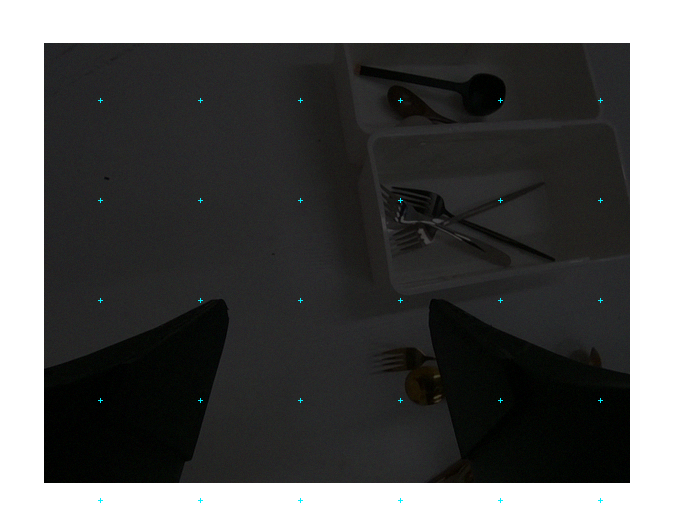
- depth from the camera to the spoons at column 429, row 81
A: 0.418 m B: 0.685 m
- A
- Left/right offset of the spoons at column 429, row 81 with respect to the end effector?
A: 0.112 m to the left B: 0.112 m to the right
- B
